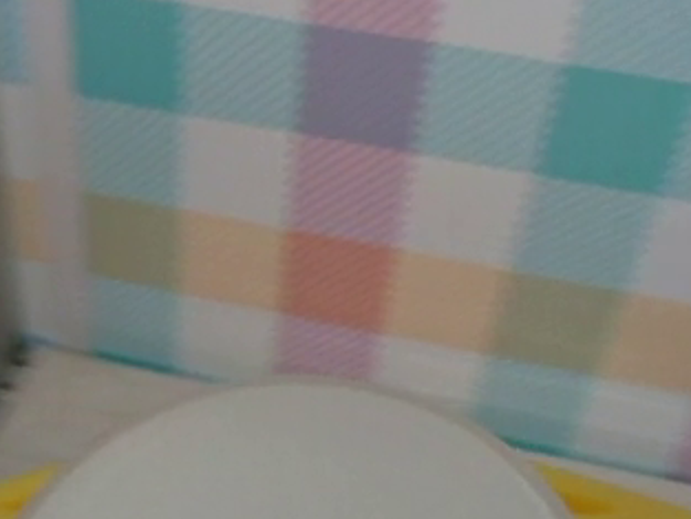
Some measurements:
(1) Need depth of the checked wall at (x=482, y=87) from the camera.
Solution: Approx. 23.3 in.
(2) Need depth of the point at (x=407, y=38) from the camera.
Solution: Approx. 22.7 in.
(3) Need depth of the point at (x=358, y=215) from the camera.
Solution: Approx. 26.3 in.
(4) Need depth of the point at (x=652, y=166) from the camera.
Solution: Approx. 23.9 in.
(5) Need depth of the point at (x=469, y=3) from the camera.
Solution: Approx. 21.9 in.
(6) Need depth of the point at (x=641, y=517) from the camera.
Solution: Approx. 3.1 in.
